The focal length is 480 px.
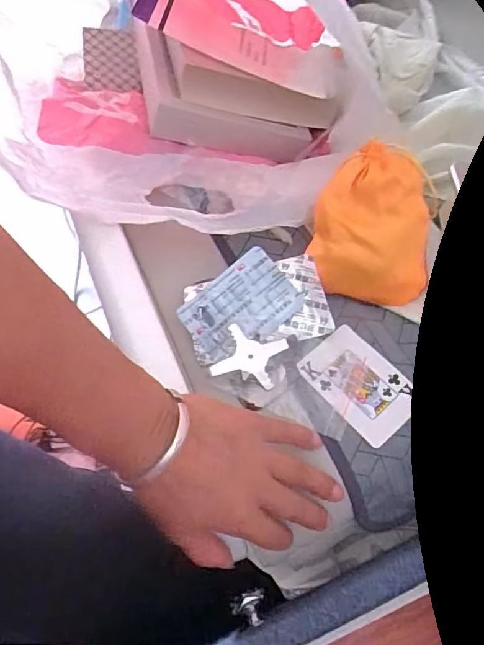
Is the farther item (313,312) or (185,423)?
(313,312)

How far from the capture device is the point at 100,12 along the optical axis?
0.564 metres

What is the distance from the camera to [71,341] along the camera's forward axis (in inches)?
8.65

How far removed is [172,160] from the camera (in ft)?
1.464

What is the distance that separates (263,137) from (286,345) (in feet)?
0.709

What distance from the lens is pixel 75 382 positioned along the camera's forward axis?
0.729ft

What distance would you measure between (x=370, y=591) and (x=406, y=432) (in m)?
0.111

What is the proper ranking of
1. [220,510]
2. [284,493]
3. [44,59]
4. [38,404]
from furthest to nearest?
[44,59], [284,493], [220,510], [38,404]

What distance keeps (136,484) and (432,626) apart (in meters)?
0.301

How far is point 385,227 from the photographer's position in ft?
1.216

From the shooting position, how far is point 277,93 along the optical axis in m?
0.437

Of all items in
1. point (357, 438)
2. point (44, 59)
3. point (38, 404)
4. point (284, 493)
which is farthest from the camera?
point (44, 59)

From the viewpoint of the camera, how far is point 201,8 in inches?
16.15

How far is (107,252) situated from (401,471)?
281mm

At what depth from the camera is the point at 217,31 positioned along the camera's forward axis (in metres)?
0.438

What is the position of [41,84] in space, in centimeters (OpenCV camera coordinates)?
(-19.7, -23.5, 47.3)

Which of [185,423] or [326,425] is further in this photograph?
[326,425]

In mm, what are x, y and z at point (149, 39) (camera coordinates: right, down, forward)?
(-80, -245, 415)

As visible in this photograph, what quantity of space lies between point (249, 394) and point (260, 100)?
0.273 metres

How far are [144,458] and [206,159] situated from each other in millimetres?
298

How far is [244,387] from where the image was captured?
362 mm

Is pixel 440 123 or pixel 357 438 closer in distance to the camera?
pixel 357 438

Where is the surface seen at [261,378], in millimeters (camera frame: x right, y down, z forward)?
(15, 42, 366)
